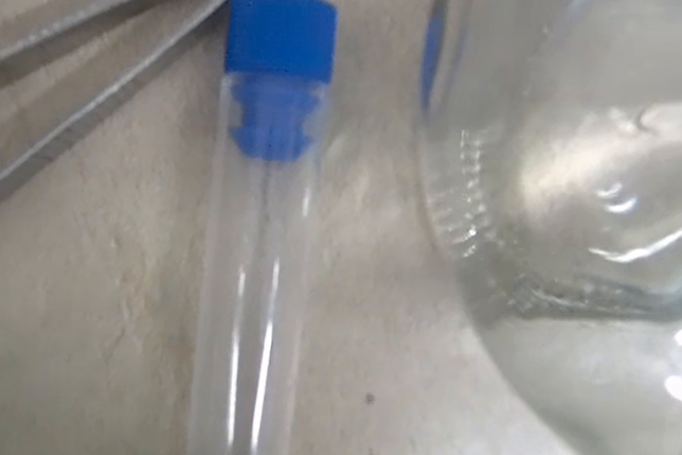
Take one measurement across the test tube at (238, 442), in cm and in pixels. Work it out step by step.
Real size ~ 1.5 cm
Edge pixels: (188, 437), (288, 448)
Size in the image = sqrt((288 - 188)**2 + (448 - 437)**2) = 101 px
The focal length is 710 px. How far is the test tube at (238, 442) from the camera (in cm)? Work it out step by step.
Distance from the camera = focal length * real size / size in the image = 710 * 1.5 / 101 = 10.5 cm
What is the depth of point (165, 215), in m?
0.109
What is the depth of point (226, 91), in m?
0.105
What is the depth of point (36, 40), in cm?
10.9
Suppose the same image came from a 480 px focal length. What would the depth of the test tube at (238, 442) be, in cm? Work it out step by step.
Distance from the camera = focal length * real size / size in the image = 480 * 1.5 / 101 = 7.1 cm
